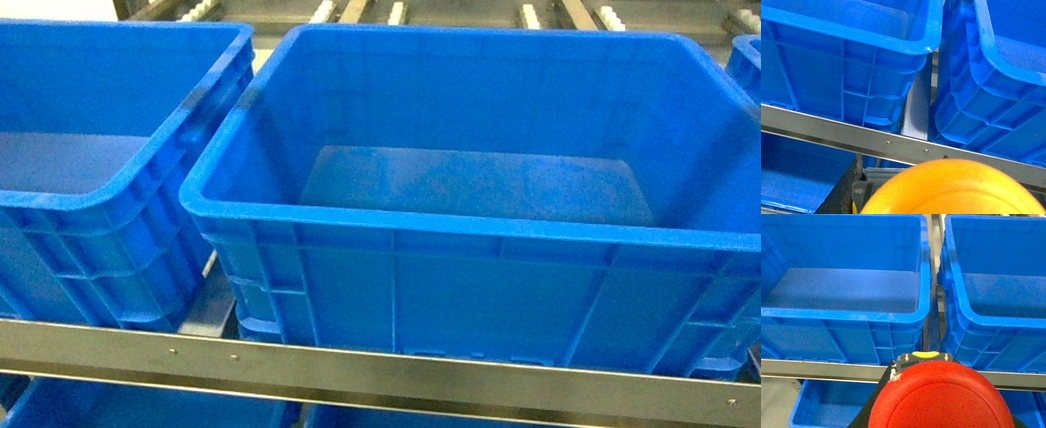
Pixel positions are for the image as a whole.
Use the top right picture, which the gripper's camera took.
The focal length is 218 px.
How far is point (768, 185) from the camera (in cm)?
71.0
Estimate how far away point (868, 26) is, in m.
0.43
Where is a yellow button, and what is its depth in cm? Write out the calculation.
Pixel: (949, 203)
Edge pixels: (868, 200), (1036, 200)
Span in the image = 1036 - 868 = 168 px
Physical span ≈ 4.8 cm
Depth = focal length · physical span / span in the image = 218 · 4.8 / 168 = 6.2 cm
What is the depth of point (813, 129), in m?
0.31
